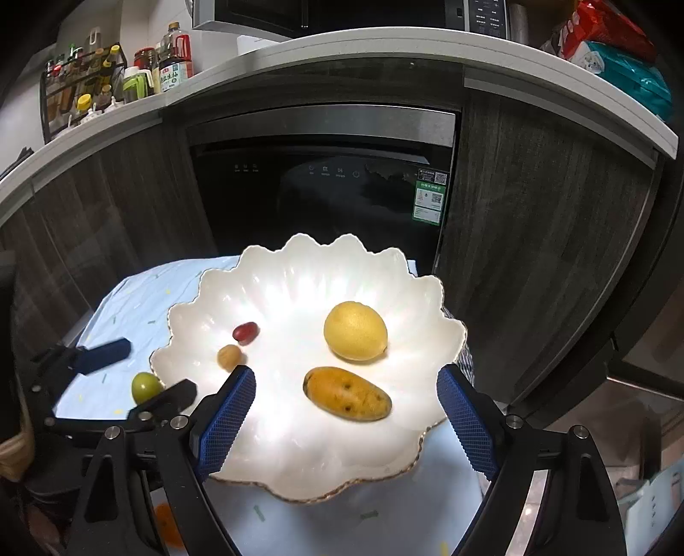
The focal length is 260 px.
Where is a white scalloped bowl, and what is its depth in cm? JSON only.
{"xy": [290, 448], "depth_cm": 19.4}
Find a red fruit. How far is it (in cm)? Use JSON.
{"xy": [246, 332], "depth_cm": 27.0}
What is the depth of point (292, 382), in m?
0.246
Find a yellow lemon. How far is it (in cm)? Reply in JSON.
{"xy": [355, 331], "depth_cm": 23.3}
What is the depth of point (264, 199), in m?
0.508
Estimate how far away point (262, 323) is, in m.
0.301
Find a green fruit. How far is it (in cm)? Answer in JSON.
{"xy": [145, 385], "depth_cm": 19.7}
